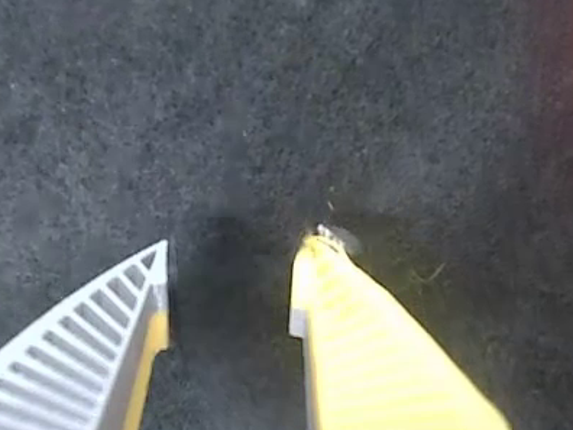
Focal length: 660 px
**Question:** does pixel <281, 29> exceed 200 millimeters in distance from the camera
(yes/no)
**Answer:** no

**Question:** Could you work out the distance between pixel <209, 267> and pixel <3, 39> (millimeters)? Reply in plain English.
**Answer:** The real-world distance between pixel <209, 267> and pixel <3, 39> is approximately 60 millimeters.

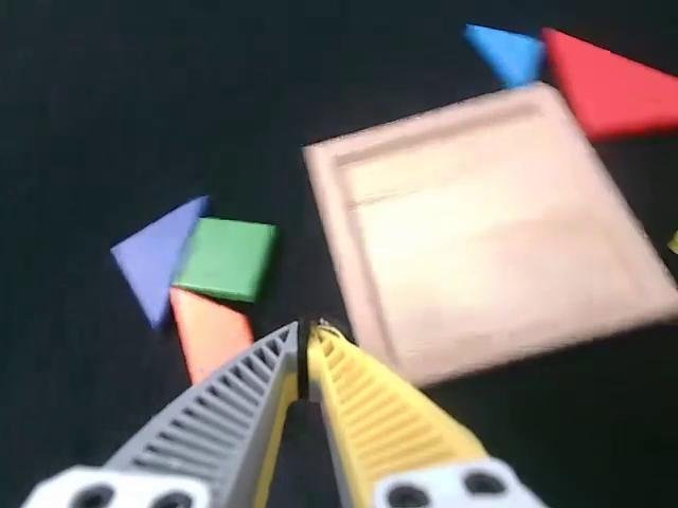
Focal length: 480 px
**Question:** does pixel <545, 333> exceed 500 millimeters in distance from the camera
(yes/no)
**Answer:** no

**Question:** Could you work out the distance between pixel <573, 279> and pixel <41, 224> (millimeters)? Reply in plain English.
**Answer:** The real-world distance between pixel <573, 279> and pixel <41, 224> is approximately 246 millimeters.

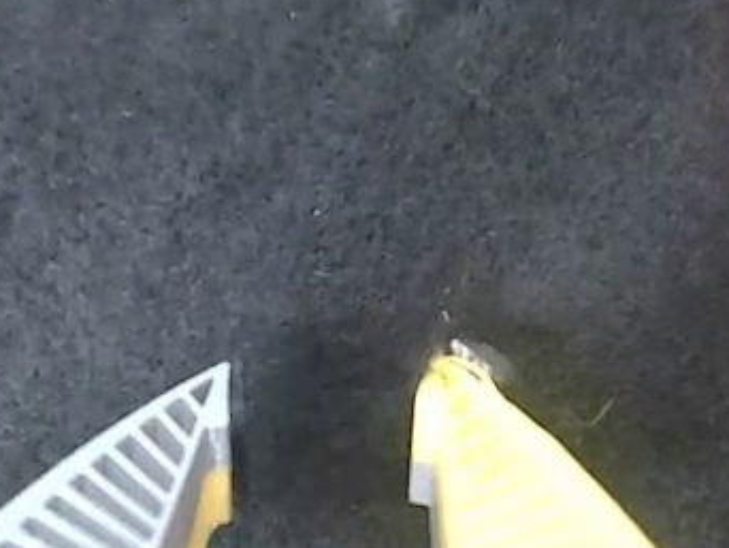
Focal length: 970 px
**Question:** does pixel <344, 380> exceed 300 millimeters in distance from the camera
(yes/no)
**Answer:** no

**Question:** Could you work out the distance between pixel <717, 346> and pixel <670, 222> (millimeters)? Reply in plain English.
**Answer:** The real-world distance between pixel <717, 346> and pixel <670, 222> is approximately 17 millimeters.

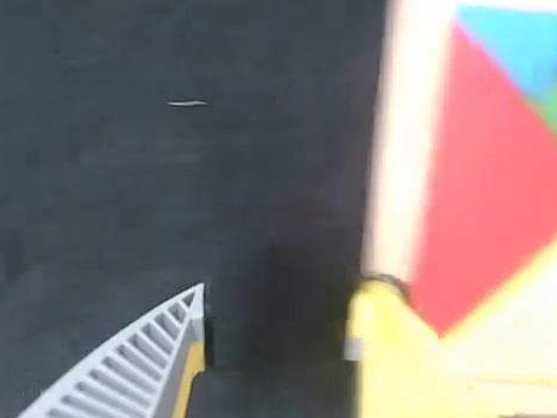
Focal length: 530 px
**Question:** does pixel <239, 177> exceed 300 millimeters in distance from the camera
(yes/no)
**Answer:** no

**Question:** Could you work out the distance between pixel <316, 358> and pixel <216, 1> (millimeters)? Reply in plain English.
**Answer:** The real-world distance between pixel <316, 358> and pixel <216, 1> is approximately 101 millimeters.

